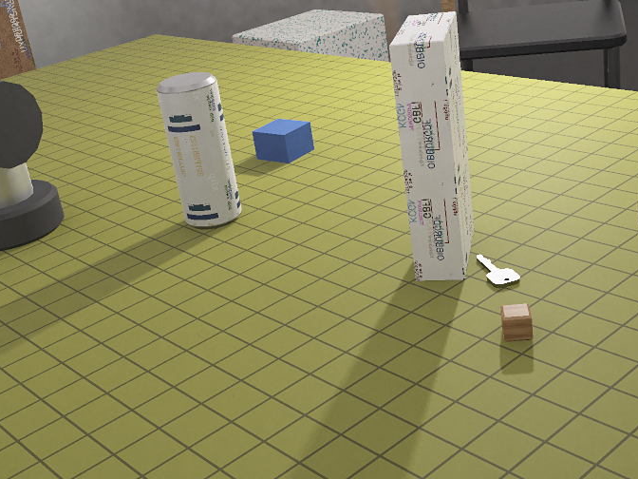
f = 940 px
Who is nearer to the camera, the block @ (283, 141) or the box @ (433, 144)?
[A] the box
[B] the block
[A] the box
camera to the key @ (498, 275) distance pls
[A] 68.5 cm
[B] 232.7 cm
[C] 103.0 cm
[D] 154.8 cm
[A] 68.5 cm
I need to know: is the spot at pixel (636, 224) nearer the camera than the spot at pixel (541, 136) is?
[A] Yes
[B] No
[A] Yes
From this vantage point, how far off is the can @ (199, 149)?
[A] 81.8 cm
[B] 137.9 cm
[A] 81.8 cm
Of the spot at pixel (235, 304) and the spot at pixel (564, 125), which has the smaller depth?
[A] the spot at pixel (564, 125)
[B] the spot at pixel (235, 304)
[B] the spot at pixel (235, 304)
What's the distance to the spot at pixel (462, 135) from the camera position?
[A] 129.0 cm
[B] 71.3 cm
[C] 233.3 cm
[D] 39.4 cm
[B] 71.3 cm
Please tell me the depth of the spot at pixel (182, 84) as seen from the camera.
[A] 46.0 cm
[B] 80.5 cm
[C] 141.0 cm
[B] 80.5 cm
depth of the spot at pixel (202, 295)
[A] 73.4 cm
[B] 112.9 cm
[A] 73.4 cm
